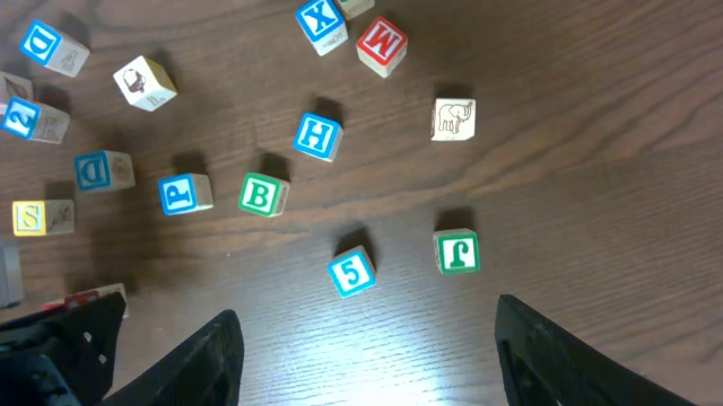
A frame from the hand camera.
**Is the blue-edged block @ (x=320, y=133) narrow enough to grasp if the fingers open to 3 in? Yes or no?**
yes

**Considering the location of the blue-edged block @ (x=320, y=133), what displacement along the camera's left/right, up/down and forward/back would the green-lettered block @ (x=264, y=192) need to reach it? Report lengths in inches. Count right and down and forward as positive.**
[1.8, -1.8, -0.2]

